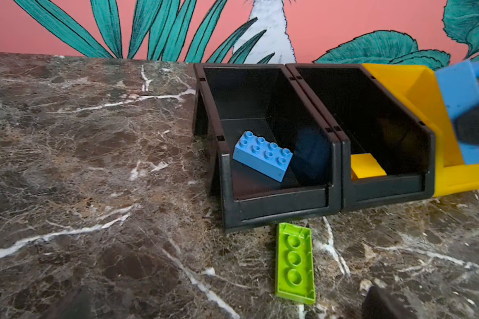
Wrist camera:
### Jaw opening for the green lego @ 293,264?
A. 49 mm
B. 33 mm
B

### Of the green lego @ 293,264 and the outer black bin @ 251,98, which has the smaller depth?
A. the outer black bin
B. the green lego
B

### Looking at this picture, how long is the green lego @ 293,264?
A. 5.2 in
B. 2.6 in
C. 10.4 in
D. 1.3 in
B

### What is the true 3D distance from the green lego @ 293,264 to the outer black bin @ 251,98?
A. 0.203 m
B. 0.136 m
A

